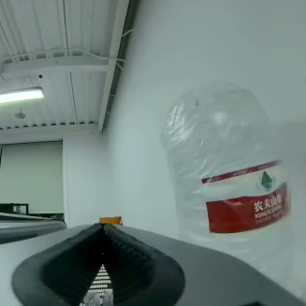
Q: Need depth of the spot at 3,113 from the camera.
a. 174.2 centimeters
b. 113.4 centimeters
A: a.
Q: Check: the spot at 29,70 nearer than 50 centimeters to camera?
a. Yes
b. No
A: b.
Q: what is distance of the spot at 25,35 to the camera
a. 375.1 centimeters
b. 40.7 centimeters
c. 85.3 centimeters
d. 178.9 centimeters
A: c.
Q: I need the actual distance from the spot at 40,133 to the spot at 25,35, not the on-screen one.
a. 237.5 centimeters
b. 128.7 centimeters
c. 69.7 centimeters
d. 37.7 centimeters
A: a.
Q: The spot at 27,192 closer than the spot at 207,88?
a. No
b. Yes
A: a.
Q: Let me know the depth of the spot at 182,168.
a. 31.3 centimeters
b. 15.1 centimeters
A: a.
